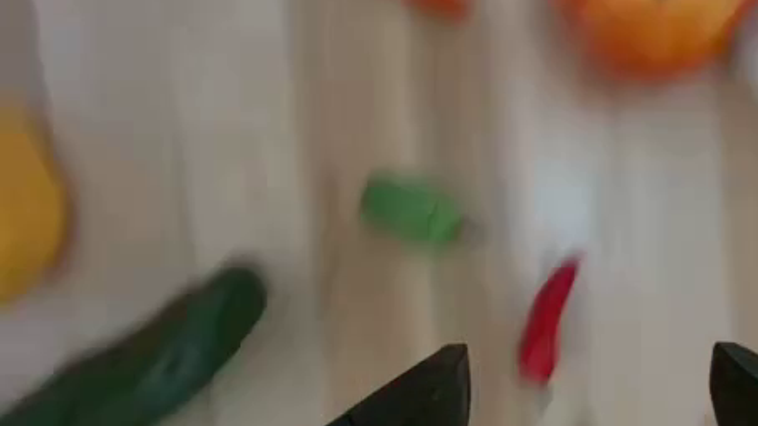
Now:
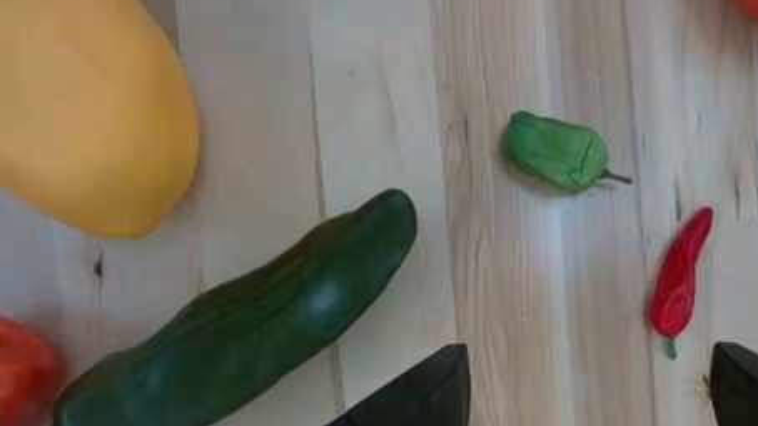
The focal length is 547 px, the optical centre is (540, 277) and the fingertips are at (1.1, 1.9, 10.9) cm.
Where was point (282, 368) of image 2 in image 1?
out of view
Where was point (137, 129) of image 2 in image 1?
out of view
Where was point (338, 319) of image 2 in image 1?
[184, 389]
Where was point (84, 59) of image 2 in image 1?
out of view
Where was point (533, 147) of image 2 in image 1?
[391, 209]
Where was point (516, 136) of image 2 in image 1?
[372, 198]
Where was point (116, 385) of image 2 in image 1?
out of view
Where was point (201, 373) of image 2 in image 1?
out of view
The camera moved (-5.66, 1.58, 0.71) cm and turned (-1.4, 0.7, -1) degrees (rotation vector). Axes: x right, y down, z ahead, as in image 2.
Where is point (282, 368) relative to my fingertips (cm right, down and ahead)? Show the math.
In image 1: out of view, so can't triangulate
Depth: about 17.2 cm
Right of the camera = (x - centre x) * depth / focal length = (282 - 540) * 17.2 / 547 = -8.1 cm
Down from the camera = (y - centre y) * depth / focal length = (368 - 277) * 17.2 / 547 = 2.9 cm
From the fingertips = (right, down, depth) - fingertips = (-8.1, 2.9, 17.2) - (1.1, 1.9, 10.9) = (-9.2, 1.0, 6.3) cm
Between the fingers? no
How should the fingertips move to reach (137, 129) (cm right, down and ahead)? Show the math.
In image 1: out of view, so can't triangulate
Depth: about 14.9 cm
Right of the camera = (x - centre x) * depth / focal length = (137 - 540) * 14.9 / 547 = -11.0 cm
Down from the camera = (y - centre y) * depth / focal length = (129 - 277) * 14.9 / 547 = -4.0 cm
From the fingertips = (right, down, depth) - fingertips = (-11.0, -4.0, 14.9) - (1.1, 1.9, 10.9) = (-12.1, -5.9, 4.0) cm
Between the fingers? no
